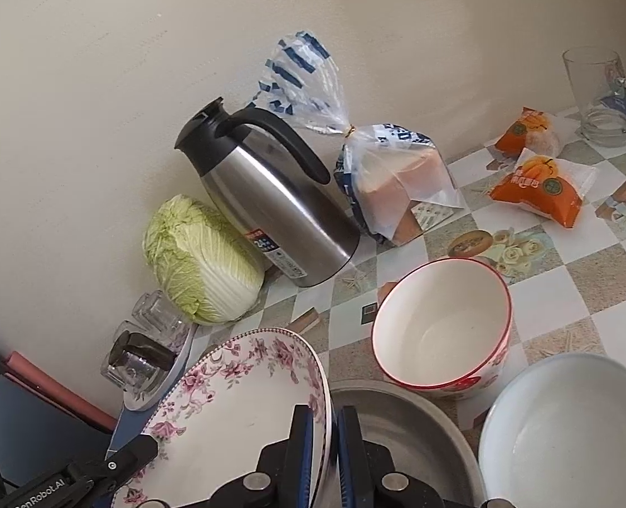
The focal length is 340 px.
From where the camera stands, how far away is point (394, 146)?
1.181 ft

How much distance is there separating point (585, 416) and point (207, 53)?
0.576 meters

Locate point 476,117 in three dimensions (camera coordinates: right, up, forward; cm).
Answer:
(23.5, 21.3, 43.9)

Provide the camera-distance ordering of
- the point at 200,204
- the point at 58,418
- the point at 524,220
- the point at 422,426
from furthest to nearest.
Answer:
the point at 58,418 → the point at 200,204 → the point at 524,220 → the point at 422,426

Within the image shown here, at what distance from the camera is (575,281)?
0.235 m

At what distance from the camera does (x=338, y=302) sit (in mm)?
417

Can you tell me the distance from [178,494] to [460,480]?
174 mm

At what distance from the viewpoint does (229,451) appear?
0.163 metres

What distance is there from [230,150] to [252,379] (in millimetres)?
288

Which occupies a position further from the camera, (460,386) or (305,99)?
(305,99)

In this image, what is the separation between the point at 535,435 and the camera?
16.4cm

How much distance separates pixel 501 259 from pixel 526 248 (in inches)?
1.13

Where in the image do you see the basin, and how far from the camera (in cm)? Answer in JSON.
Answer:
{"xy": [403, 434], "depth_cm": 21.1}

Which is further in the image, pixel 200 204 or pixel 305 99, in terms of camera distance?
pixel 200 204

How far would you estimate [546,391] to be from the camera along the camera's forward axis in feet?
0.545

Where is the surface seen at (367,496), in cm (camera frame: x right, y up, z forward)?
(1.3, -5.5, 6.4)

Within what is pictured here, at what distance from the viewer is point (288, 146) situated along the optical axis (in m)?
0.362

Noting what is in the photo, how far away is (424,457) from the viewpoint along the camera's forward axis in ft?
0.632

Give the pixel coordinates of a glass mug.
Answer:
(598, 99)
